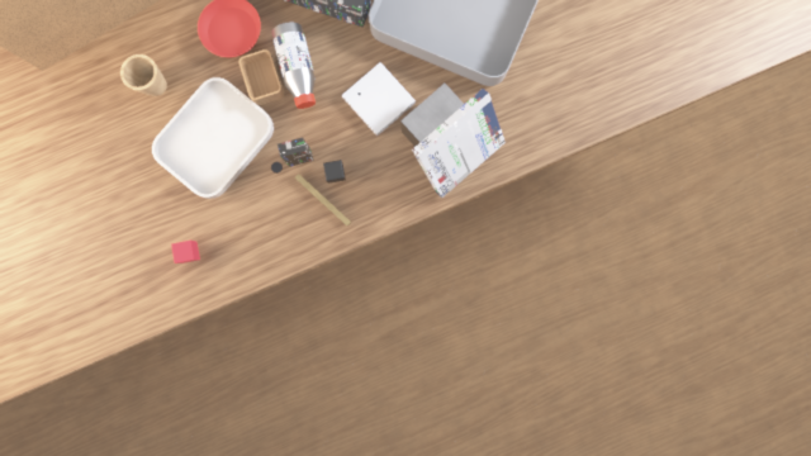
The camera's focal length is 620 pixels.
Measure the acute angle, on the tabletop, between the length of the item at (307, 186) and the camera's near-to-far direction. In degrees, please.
46
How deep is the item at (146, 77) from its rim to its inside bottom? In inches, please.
2
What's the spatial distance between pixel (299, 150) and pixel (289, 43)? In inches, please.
7
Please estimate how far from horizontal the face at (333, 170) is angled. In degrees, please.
0
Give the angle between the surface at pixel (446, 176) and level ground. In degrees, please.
61
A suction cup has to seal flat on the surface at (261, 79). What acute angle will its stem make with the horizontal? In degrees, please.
90
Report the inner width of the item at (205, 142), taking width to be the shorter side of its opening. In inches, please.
5
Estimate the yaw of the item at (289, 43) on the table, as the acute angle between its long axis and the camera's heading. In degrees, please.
14
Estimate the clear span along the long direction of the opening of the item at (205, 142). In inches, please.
6
